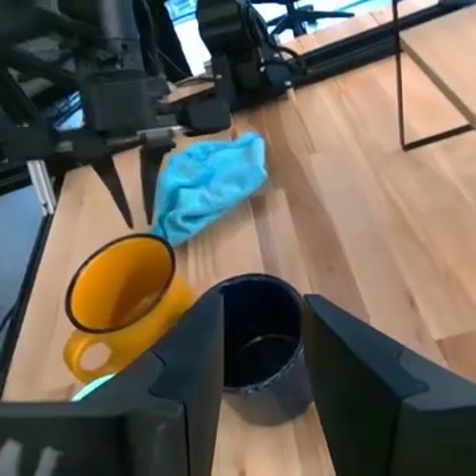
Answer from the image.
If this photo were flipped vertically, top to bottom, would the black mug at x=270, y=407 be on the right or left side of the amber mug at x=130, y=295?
right
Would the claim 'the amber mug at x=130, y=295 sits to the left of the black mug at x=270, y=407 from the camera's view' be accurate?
yes
